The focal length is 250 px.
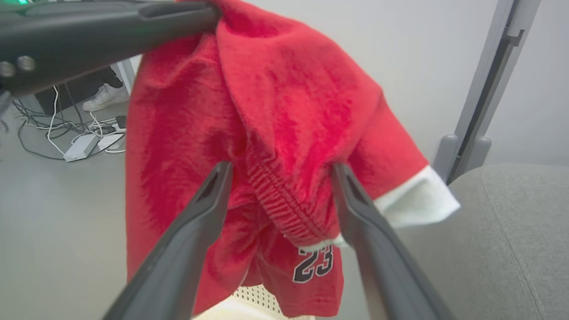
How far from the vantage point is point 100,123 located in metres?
1.354

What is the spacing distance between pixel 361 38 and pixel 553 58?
0.415 meters

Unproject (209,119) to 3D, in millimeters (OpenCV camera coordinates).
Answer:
(-31, -17, 103)

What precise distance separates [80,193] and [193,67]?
43.71 inches

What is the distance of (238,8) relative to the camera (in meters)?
0.094

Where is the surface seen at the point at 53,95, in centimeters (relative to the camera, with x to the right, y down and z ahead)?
(-134.1, -37.2, 138.5)

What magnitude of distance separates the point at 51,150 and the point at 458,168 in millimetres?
1713

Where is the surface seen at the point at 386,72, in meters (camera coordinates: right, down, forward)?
(0.253, -0.218, 0.615)

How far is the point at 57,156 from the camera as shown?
1.130 m

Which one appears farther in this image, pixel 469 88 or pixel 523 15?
pixel 469 88

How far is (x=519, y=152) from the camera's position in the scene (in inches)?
25.48

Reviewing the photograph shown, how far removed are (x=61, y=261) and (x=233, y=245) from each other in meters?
0.851

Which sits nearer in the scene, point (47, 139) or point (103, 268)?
point (103, 268)

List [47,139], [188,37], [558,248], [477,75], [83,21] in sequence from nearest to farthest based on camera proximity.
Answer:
[83,21]
[188,37]
[558,248]
[477,75]
[47,139]

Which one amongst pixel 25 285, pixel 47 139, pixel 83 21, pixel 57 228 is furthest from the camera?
pixel 47 139

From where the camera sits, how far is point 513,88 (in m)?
0.563

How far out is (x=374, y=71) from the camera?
24.37 inches

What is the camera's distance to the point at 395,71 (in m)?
0.609

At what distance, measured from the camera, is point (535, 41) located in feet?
1.635

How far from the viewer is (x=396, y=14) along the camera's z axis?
0.539 metres

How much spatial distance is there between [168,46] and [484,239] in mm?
397

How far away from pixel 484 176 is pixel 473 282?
0.176 meters
